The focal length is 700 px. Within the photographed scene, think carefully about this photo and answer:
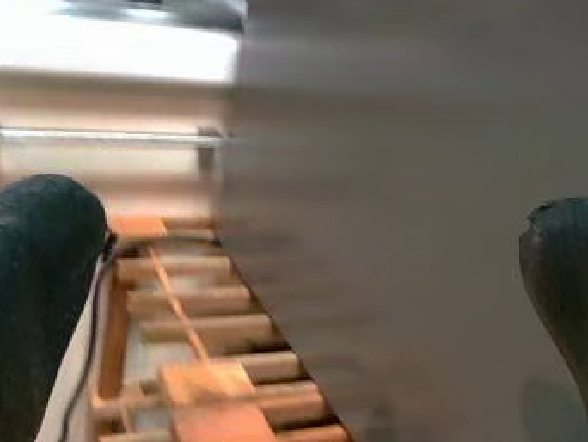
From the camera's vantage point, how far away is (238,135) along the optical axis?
22.18 inches

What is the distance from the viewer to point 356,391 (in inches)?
15.92

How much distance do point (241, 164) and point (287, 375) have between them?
0.590 feet

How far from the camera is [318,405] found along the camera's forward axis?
1.428 feet

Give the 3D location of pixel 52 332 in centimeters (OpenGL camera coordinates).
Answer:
(-2.9, -1.3, -8.5)

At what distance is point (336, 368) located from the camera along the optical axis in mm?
426

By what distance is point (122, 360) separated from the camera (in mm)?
658

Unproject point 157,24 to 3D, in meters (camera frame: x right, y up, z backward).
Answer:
(-0.117, 0.169, -0.581)

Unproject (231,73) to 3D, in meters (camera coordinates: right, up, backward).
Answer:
(-0.054, 0.127, -0.585)

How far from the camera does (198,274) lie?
57.6 cm

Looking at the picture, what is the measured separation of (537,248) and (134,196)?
552mm

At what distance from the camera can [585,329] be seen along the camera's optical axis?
0.300 ft

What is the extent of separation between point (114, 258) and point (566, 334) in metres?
0.54

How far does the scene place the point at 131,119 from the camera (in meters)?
0.59

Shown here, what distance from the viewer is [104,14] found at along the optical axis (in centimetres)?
57.3
